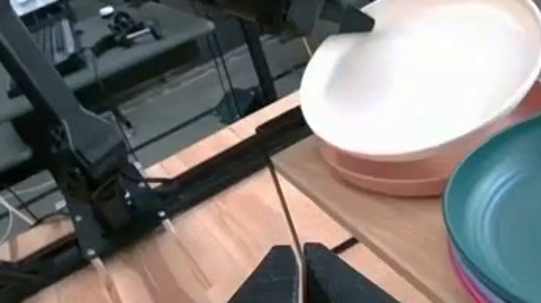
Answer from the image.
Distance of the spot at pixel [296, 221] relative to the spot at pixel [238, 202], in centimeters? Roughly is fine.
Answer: 11 centimeters
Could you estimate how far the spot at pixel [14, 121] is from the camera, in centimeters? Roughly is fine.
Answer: 91 centimeters
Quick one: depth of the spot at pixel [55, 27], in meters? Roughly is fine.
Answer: 1.18 meters
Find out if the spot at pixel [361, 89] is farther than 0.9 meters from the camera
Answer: No
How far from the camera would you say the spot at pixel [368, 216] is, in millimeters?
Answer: 370 millimeters
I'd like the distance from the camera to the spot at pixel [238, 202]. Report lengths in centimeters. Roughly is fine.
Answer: 70 centimeters
